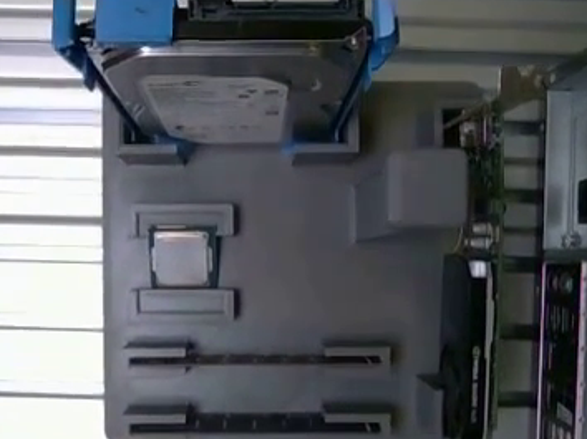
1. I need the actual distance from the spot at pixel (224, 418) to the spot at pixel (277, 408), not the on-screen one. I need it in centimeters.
3.0 centimeters
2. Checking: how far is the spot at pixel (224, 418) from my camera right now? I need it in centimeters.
36.0 centimeters
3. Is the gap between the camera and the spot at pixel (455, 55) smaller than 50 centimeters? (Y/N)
Y
